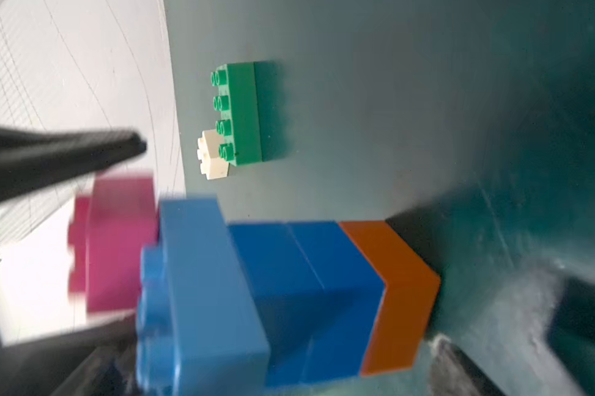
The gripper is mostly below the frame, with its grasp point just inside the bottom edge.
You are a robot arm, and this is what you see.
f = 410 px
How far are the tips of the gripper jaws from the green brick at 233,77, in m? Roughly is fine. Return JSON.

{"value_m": 0.20}

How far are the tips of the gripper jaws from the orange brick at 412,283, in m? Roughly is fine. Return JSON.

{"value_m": 0.05}

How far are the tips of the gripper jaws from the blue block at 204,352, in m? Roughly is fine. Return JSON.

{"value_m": 0.02}

